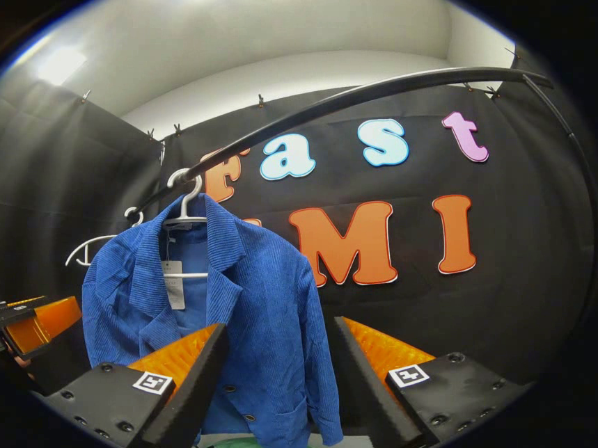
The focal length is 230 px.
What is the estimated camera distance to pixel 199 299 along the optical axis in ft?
1.073

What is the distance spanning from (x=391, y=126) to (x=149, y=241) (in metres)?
0.996

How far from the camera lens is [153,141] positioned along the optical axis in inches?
41.96

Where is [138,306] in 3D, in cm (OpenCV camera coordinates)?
(-23.4, 14.0, 24.7)

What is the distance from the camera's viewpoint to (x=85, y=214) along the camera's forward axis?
2.093ft

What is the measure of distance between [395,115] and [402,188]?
16.56 inches

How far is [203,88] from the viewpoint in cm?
163.4

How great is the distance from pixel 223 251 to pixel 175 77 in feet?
7.958

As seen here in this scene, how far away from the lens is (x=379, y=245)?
0.766 m

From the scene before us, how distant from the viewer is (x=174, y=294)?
1.038ft

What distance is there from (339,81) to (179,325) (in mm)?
1764

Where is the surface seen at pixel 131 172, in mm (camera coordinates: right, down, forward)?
(-868, -319, 901)

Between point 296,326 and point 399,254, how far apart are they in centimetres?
55.6

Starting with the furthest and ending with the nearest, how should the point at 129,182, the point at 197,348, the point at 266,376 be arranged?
the point at 129,182 → the point at 266,376 → the point at 197,348

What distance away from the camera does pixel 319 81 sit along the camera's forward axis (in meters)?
1.338

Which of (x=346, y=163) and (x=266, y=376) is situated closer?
(x=266, y=376)

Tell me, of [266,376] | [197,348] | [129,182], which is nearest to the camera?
[197,348]

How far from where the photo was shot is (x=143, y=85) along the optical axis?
146.3 centimetres

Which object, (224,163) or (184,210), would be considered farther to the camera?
(224,163)

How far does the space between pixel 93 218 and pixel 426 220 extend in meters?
1.368

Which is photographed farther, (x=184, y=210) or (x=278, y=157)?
(x=278, y=157)

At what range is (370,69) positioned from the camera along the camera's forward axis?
1.264m

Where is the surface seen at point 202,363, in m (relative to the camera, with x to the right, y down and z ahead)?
(-0.047, 0.082, 0.086)
